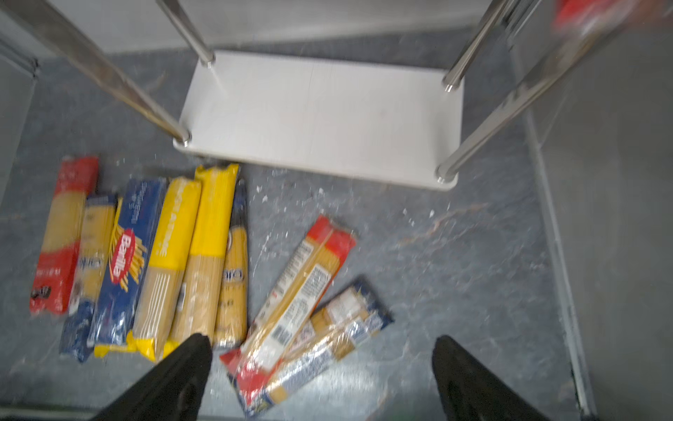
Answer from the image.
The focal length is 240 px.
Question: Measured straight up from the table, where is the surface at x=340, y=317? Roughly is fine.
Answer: 3 centimetres

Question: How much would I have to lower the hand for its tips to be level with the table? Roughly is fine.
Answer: 33 centimetres

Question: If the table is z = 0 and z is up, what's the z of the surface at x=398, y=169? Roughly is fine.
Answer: 7 centimetres

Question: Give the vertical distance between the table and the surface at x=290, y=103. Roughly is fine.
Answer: 7 centimetres

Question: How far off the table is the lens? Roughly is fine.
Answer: 44 centimetres

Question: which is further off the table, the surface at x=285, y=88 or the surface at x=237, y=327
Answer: the surface at x=285, y=88

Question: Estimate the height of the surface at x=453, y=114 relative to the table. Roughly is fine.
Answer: 7 centimetres

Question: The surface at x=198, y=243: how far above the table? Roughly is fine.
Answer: 6 centimetres

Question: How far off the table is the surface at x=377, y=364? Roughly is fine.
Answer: 0 centimetres

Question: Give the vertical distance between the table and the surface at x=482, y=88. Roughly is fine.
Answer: 0 centimetres

